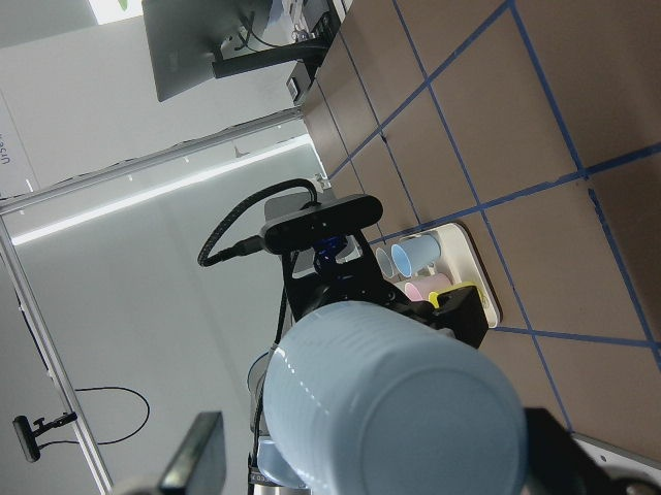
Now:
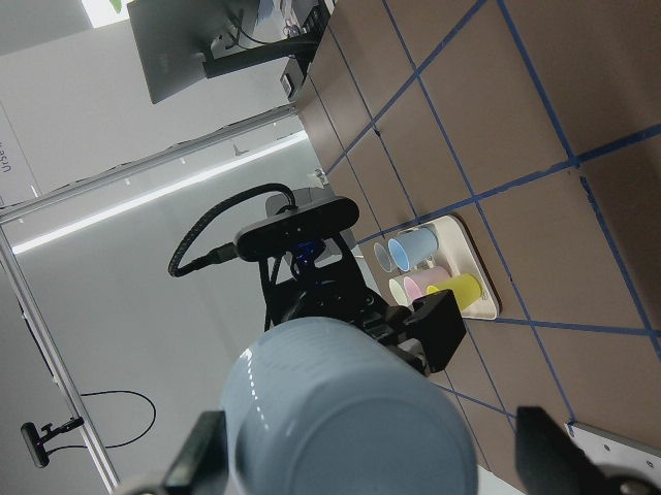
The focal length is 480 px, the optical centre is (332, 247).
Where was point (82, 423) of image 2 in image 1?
[75, 418]
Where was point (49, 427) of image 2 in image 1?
[41, 421]
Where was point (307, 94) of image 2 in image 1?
[313, 98]
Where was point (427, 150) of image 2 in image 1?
[434, 157]
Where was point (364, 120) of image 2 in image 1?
[370, 126]
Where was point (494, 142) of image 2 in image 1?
[503, 152]
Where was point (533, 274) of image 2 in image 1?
[536, 284]
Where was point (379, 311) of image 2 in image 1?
[405, 304]
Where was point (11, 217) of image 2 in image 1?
[12, 208]
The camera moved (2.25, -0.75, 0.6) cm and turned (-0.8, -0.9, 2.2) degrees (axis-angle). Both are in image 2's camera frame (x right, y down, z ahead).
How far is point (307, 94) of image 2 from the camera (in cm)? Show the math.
In image 1: (313, 98)
Lens distortion: small
Without the rotation = (313, 98) rotated by (0.8, 0.9, -2.2) degrees = (315, 91)
Parallax in x = 315 − 307 = 8 px, too small to triangulate
Estimated depth ≈ 136.6 cm
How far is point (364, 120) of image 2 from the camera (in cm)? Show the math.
In image 1: (370, 126)
Lens distortion: small
Without the rotation = (370, 126) rotated by (0.8, 0.9, -2.2) degrees = (373, 117)
Parallax in x = 373 − 364 = 9 px, too small to triangulate
Estimated depth ≈ 109.3 cm
